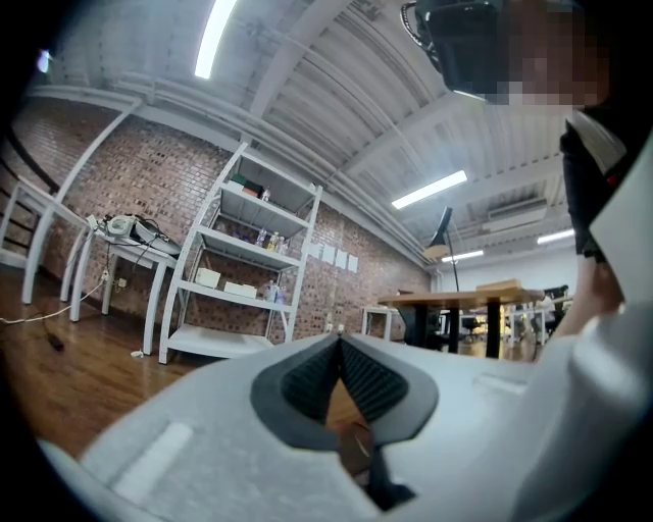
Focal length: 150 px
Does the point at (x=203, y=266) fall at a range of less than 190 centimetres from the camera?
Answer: Yes
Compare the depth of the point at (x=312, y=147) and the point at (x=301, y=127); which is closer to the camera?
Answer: The point at (x=301, y=127)
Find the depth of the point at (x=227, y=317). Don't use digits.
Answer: One hundred thirty centimetres
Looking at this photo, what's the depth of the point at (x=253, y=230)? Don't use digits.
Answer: One hundred sixty-four centimetres
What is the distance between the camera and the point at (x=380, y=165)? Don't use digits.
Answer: Two hundred eight centimetres
